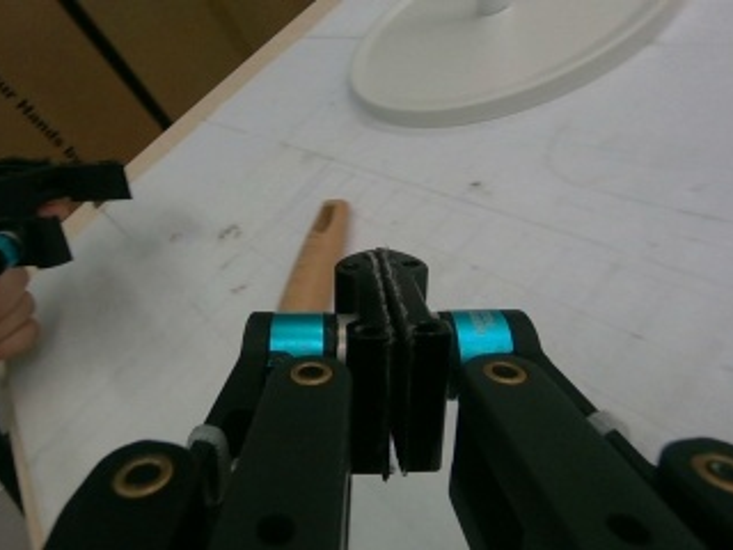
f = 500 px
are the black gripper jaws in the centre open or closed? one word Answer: Closed
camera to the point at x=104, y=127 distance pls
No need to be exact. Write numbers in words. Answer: One hundred sixty-seven centimetres
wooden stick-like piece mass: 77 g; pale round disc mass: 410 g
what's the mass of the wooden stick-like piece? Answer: The wooden piece has a mass of 77 g.
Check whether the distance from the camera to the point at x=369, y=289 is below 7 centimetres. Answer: No
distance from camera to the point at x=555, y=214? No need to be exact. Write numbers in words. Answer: Twenty-two centimetres
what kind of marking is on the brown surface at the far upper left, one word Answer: Text
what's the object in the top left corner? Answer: It's a brown cardboard box.
